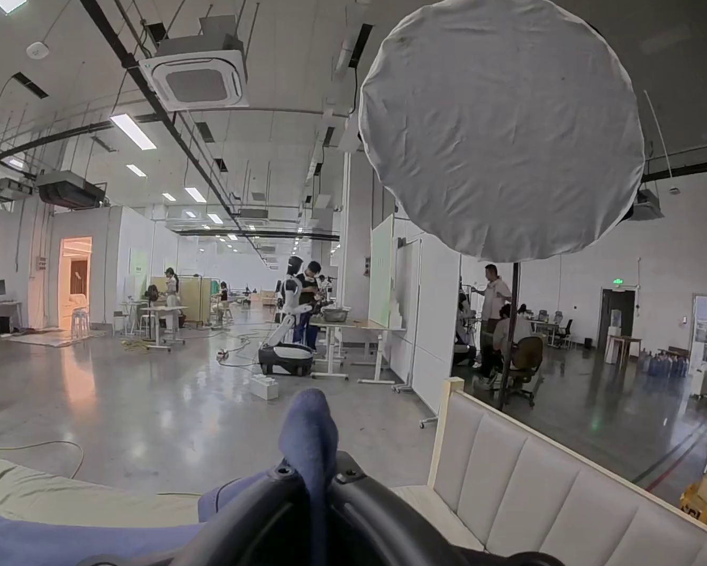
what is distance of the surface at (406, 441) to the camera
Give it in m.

2.097m

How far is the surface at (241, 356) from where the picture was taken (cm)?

445.4cm

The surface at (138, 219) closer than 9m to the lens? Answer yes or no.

yes

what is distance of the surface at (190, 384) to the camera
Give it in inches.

116.7in

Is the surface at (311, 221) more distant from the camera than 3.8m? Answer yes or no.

yes

